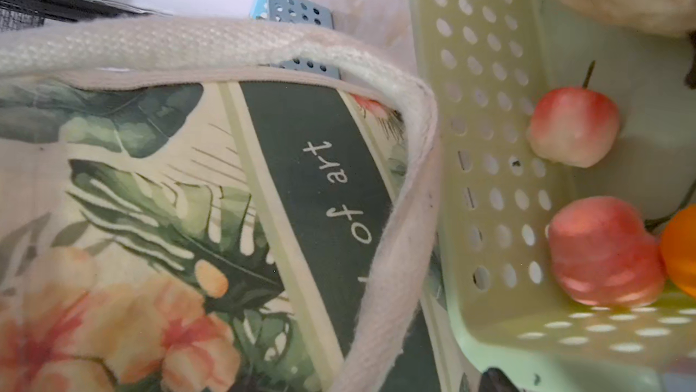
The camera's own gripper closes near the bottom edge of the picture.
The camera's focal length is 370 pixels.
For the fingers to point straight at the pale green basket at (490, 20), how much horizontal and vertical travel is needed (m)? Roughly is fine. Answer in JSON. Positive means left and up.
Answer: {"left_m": -0.06, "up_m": 0.07}
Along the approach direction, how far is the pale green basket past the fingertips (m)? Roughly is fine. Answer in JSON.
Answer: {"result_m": 0.14}
